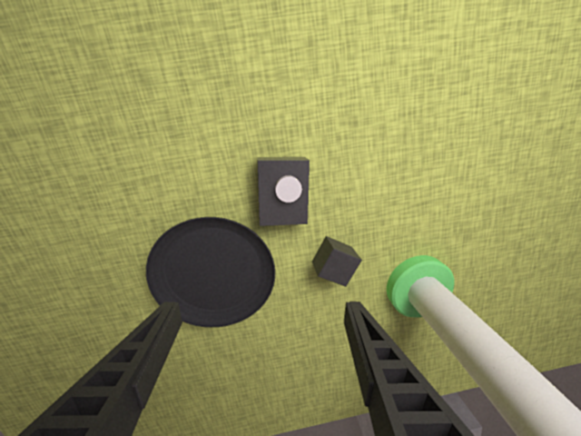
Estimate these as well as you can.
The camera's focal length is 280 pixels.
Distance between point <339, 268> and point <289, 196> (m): 0.11
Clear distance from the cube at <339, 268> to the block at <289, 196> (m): 0.04
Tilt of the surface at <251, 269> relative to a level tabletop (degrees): 0
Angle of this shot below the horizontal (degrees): 69
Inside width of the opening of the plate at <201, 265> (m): 0.15
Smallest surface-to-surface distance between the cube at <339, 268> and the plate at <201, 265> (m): 0.05
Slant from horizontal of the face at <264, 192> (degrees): 0
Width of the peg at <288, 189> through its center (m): 0.03
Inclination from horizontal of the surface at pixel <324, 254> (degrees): 89
